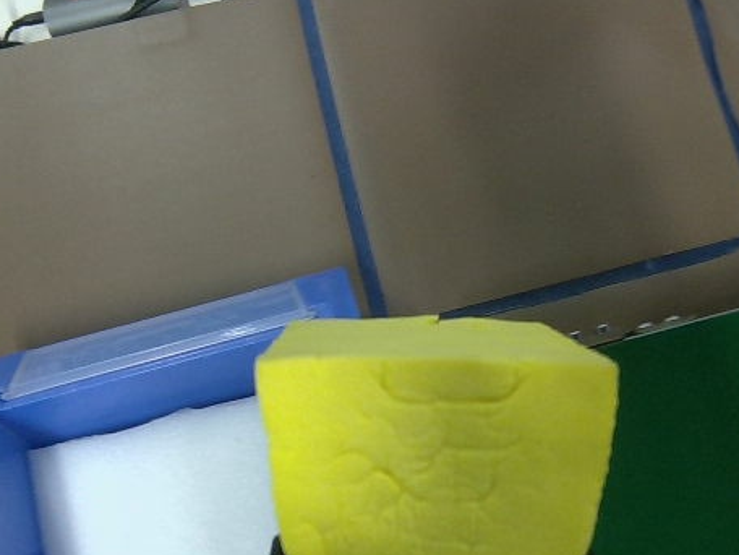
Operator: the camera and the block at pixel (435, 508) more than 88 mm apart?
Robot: Yes
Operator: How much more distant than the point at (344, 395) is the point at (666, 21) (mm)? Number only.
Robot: 343
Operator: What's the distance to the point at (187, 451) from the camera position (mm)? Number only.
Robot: 375
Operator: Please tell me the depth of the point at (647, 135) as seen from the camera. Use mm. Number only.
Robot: 443
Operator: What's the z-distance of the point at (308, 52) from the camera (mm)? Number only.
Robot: 442
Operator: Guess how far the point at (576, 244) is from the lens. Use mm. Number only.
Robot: 430
